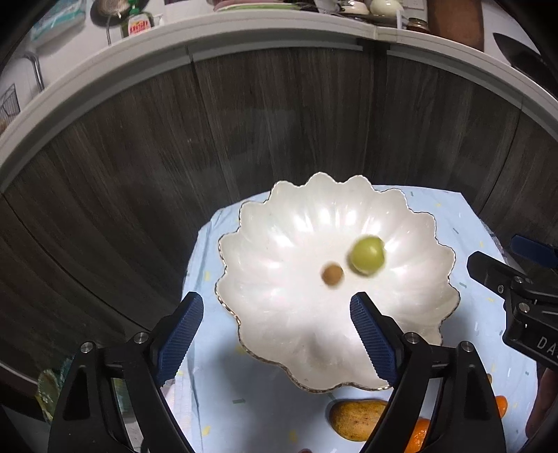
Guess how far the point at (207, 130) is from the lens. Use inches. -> That's 12.2 inches.
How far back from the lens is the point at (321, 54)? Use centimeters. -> The depth is 30.7 centimeters.
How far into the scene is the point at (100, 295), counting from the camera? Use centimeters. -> 35.8 centimeters.
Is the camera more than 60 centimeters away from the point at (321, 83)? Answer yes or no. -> no
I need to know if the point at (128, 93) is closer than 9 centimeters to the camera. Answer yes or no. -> no
